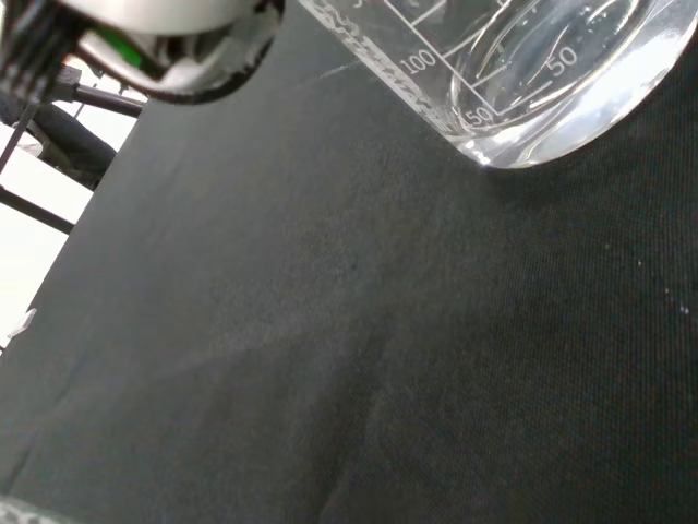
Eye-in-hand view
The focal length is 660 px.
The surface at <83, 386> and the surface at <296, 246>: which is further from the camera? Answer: The surface at <83, 386>
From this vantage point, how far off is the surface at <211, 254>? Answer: About 288 mm
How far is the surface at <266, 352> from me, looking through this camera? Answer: About 202 mm
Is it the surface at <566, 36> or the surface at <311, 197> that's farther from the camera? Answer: The surface at <311, 197>
